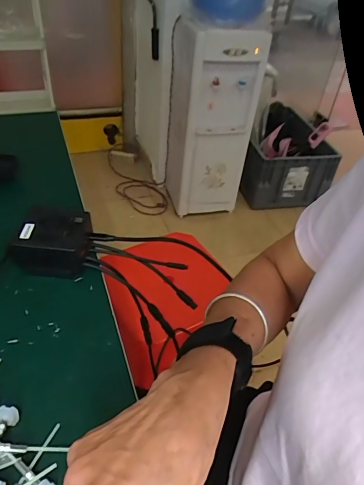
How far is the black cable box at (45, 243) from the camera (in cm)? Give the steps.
Edge pixels: (8, 246), (88, 245)
Physical span: about 9.7 cm
Apparent span = sqrt((88 - 8)^2 + (246 - 245)^2) = 80 px
Focal length: about 380 px
Depth = focal length * physical span / apparent span = 380 * 9.7 / 80 = 46.1 cm
